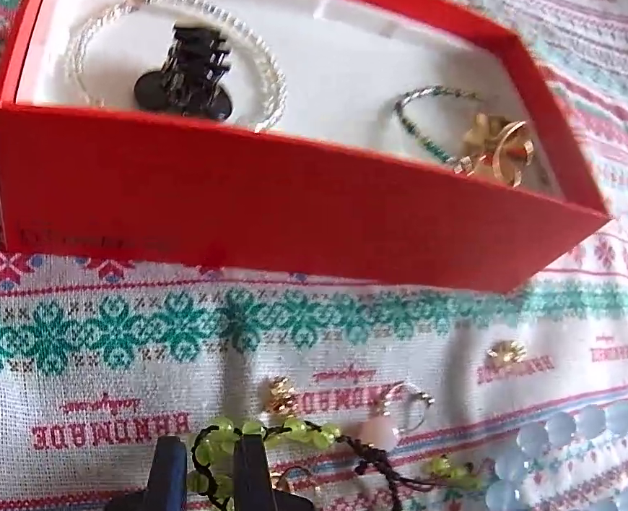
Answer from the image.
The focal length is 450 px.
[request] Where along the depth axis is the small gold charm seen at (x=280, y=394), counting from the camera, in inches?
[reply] The range from the camera to the small gold charm seen at (x=280, y=394) is 5.6 in.
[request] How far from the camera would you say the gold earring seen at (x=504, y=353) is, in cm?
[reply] Relative to the camera, the gold earring seen at (x=504, y=353) sits at a depth of 18.8 cm.
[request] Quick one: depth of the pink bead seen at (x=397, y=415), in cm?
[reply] From where the picture was taken, the pink bead seen at (x=397, y=415) is about 15.9 cm away.
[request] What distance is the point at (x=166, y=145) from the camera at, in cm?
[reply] The point at (x=166, y=145) is at a depth of 10.5 cm.
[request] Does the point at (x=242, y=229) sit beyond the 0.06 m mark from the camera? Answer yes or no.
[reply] yes
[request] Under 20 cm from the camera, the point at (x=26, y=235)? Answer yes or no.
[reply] yes
